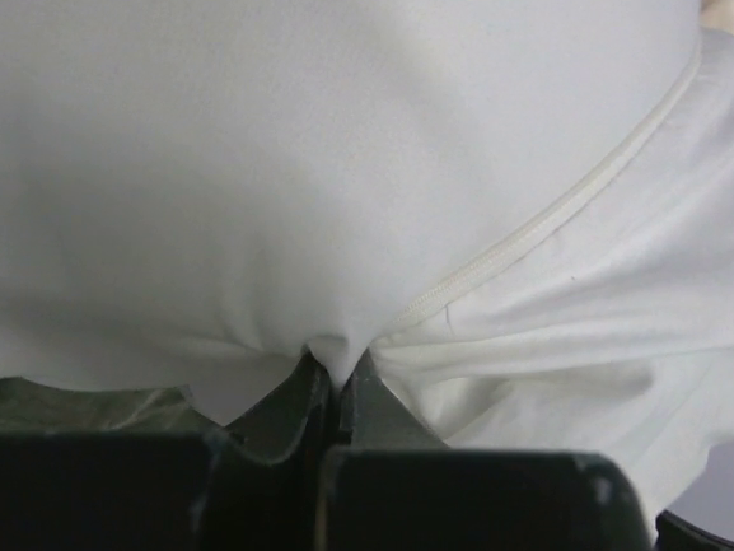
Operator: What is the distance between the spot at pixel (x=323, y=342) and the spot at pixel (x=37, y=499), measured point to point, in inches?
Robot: 4.3
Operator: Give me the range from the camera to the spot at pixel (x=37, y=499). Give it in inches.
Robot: 1.2
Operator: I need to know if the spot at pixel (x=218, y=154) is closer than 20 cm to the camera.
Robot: Yes
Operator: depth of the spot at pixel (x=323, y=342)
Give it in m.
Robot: 0.140
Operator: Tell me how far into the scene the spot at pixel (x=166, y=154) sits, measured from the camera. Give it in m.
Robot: 0.132
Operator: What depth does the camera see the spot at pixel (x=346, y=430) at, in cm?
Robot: 8.2
